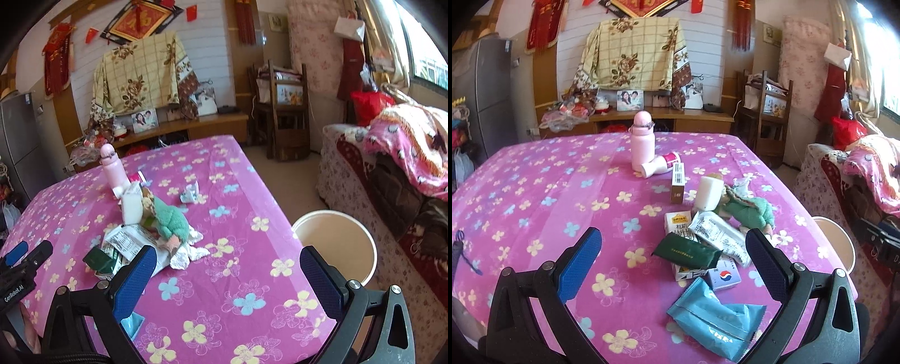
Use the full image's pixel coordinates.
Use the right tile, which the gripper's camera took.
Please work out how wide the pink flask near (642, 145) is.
0.065 m
